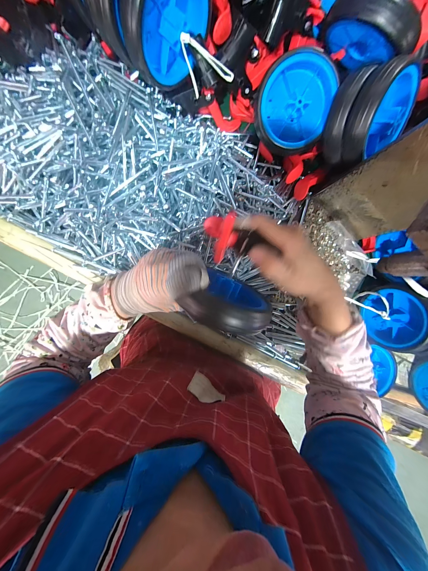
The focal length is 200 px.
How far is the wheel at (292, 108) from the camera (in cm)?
33.3
